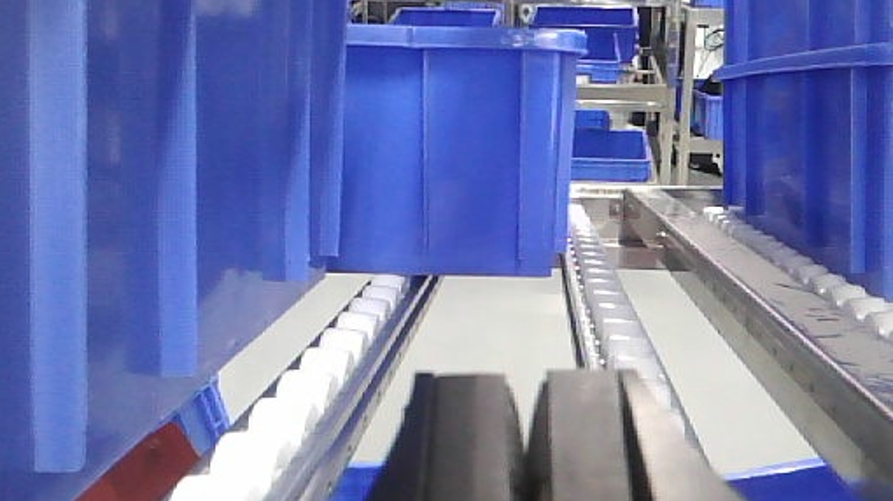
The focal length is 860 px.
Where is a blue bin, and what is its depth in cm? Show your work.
Location: (457, 114)
Opposite edges: (442, 271), (467, 29)
Apparent span = √((467 − 442)² + (271 − 29)²) = 243 px
Real span ≈ 16.6 cm
Distance from the camera = focal length × real span / apparent span = 860 × 16.6 / 243 = 58.7 cm
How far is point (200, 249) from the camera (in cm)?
31.6
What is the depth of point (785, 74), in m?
0.746
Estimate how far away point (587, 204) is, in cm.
100.3
